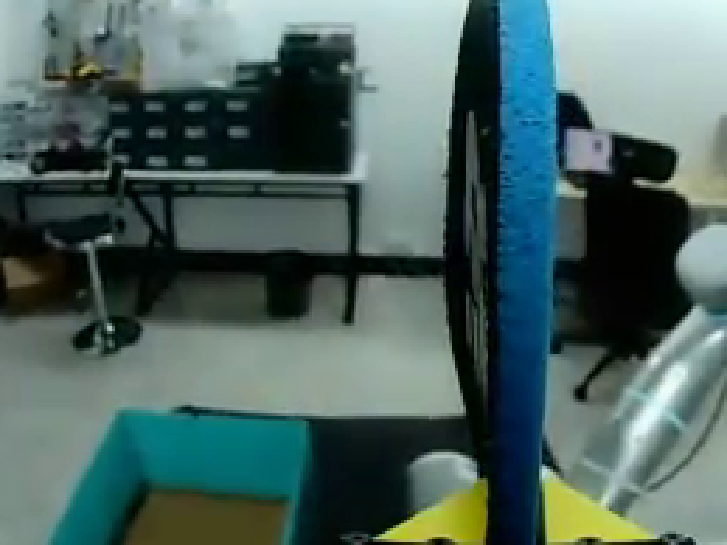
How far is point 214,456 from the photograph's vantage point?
81.6 cm

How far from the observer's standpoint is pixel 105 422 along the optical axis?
7.176 feet

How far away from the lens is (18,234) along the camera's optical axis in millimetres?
3287

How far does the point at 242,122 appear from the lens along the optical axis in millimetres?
2748

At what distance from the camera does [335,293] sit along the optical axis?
3.300 metres

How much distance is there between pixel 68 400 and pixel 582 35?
3.101m

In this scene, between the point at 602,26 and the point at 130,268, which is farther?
the point at 130,268

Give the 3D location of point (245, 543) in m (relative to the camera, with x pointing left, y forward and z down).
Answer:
(0.183, 0.762, 0.371)

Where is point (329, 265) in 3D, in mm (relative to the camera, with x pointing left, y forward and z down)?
(199, 3476, -40)

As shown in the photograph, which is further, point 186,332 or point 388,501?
point 186,332

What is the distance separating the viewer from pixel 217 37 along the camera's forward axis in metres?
2.677

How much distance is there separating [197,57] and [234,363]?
143.6 centimetres

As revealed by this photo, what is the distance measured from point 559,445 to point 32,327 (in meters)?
2.670

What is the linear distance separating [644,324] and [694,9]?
6.256ft

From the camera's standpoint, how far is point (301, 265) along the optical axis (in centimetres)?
310.5

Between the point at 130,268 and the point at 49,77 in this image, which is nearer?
the point at 49,77

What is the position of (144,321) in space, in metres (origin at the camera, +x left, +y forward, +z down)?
(1.158, 2.950, 0.253)

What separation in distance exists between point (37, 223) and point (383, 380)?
2555 millimetres

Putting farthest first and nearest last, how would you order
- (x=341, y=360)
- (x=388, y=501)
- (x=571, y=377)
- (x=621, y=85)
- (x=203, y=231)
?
(x=203, y=231) → (x=621, y=85) → (x=341, y=360) → (x=571, y=377) → (x=388, y=501)

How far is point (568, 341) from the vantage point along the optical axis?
270.3 cm

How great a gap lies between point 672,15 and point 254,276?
2859 millimetres

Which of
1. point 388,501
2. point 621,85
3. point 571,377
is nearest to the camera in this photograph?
point 388,501

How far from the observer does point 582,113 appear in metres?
2.931
